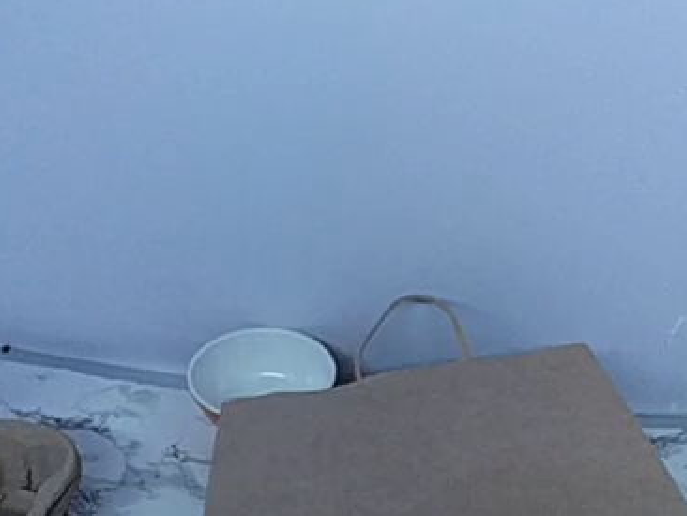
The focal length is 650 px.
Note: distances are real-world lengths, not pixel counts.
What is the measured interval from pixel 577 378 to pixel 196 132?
33.3 cm

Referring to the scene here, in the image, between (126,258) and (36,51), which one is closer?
(36,51)

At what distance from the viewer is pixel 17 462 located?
42.8cm

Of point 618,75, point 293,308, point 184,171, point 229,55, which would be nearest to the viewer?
point 618,75

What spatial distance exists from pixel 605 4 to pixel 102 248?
17.95 inches

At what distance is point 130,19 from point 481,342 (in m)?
0.39

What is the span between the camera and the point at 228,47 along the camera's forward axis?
45.9 cm

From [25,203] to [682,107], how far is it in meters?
0.56

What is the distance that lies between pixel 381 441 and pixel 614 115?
284 millimetres

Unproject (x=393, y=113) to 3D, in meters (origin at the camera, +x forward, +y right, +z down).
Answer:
(0.463, 0.036, -0.105)

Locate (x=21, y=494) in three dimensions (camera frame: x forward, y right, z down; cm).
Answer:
(42.0, -24.1, 17.4)

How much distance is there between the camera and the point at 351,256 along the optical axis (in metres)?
0.52

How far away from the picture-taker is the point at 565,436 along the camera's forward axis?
1.148 feet

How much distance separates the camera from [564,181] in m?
0.47

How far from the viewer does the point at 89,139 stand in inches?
19.98

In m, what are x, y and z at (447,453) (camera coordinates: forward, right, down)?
(0.348, 0.057, 0.109)

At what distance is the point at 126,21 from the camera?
459 mm

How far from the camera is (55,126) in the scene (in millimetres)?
507

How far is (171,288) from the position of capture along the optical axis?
0.56 m

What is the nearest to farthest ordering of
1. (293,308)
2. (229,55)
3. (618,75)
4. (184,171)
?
(618,75) < (229,55) < (184,171) < (293,308)

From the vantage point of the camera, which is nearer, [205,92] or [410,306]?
[205,92]

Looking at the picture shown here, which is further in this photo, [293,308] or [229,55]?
[293,308]

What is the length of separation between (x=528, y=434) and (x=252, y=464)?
0.16 m
